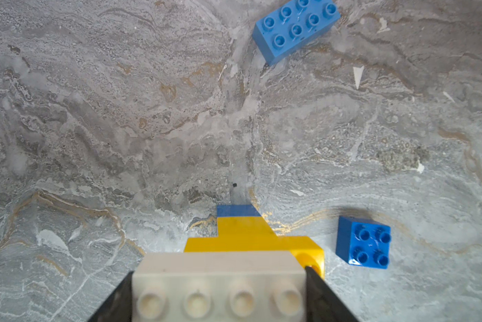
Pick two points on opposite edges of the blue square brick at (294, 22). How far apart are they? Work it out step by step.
Real size: about 3.3 cm
Edge pixels: (284, 5), (307, 43)
Size in pixels = sqrt((307 - 284)^2 + (43 - 5)^2) = 44 px
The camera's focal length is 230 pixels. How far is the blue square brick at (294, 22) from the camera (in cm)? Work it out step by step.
Distance from the camera = focal length * real size / size in pixels = 230 * 3.3 / 44 = 17.2 cm
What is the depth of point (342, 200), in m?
0.199
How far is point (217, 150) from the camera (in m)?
0.199
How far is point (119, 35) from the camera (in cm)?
20.2
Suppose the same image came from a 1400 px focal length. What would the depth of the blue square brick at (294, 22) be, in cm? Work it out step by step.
Distance from the camera = focal length * real size / size in pixels = 1400 * 3.3 / 44 = 105.0 cm
